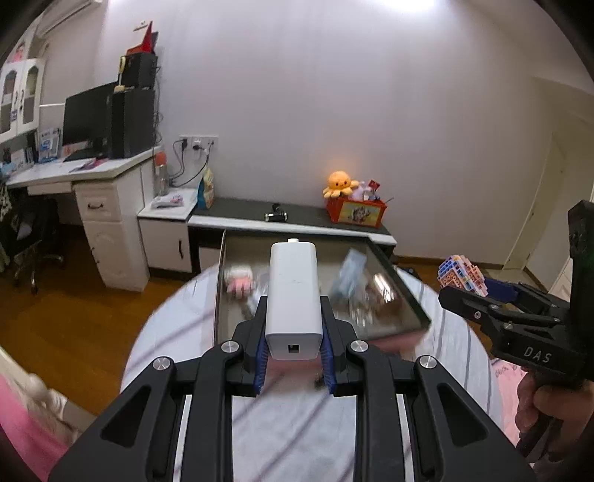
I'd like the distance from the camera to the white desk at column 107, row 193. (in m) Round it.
Around 0.77 meters
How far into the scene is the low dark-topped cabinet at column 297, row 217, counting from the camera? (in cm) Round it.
Around 132 centimeters
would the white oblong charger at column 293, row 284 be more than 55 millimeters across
No
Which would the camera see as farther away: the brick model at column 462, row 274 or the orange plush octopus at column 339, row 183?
The orange plush octopus
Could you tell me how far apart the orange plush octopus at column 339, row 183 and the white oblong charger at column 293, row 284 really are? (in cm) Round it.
Around 125 centimeters
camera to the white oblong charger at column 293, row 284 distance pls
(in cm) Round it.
Around 10 centimeters
